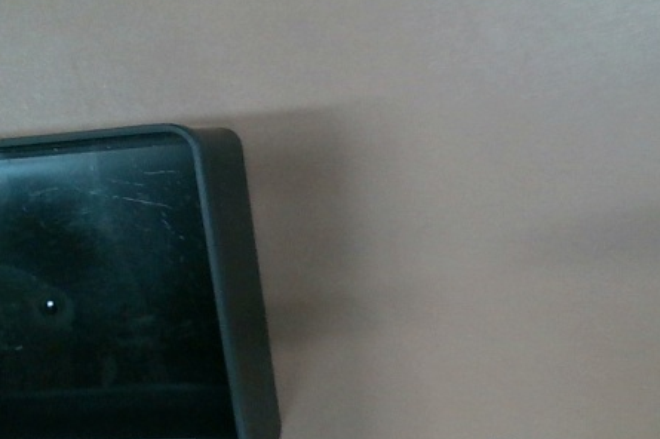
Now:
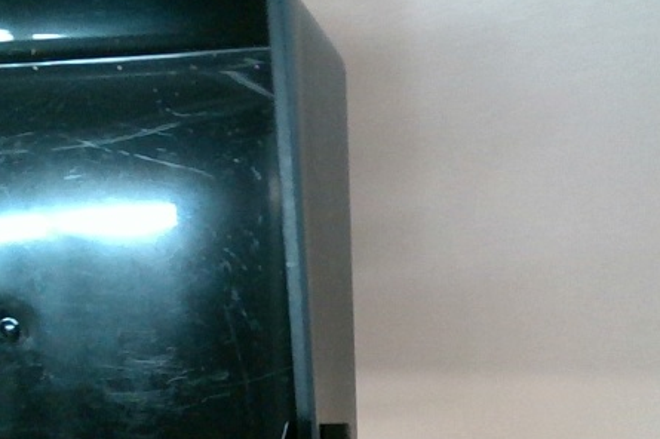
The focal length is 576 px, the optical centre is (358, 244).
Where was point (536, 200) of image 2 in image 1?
out of view
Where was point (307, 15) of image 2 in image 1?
moved
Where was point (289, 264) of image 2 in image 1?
moved
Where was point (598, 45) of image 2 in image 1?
out of view
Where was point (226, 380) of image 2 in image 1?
moved
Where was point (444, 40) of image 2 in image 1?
out of view
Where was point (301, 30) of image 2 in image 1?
moved
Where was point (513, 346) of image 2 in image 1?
out of view
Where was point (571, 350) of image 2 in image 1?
out of view
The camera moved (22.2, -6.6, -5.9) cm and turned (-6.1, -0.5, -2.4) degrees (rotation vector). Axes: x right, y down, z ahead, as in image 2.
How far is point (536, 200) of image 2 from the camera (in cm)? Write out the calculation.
Match in image 1: out of view, so can't triangulate
Depth ≈ 36.2 cm
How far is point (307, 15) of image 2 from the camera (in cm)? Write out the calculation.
Match in image 1: it moved, so can't triangulate
Depth ≈ 13.1 cm
